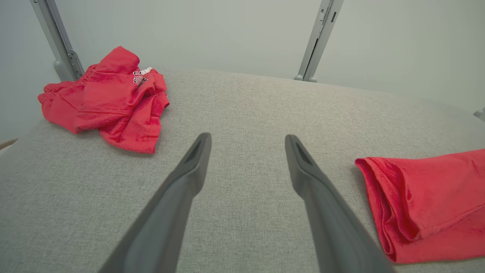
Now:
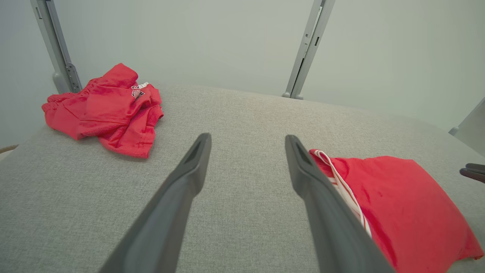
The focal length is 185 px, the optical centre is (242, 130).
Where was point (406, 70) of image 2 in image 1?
[431, 49]
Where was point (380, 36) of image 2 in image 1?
[405, 10]
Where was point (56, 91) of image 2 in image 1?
[58, 81]
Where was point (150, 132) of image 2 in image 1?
[156, 123]
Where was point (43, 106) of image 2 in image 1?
[39, 97]
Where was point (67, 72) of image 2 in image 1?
[69, 60]
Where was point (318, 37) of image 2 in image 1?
[335, 12]
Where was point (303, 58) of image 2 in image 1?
[317, 38]
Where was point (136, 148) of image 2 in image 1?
[140, 142]
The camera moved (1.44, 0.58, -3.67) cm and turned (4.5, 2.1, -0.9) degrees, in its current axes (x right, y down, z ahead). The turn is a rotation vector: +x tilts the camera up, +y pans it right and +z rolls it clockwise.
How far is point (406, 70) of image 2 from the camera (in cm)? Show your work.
In image 1: (431, 49)
Lens distortion: too large to triangulate
Depth ≈ 81.8 cm
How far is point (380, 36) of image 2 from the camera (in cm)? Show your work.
In image 1: (405, 10)
Lens distortion: too large to triangulate
Depth ≈ 74.1 cm
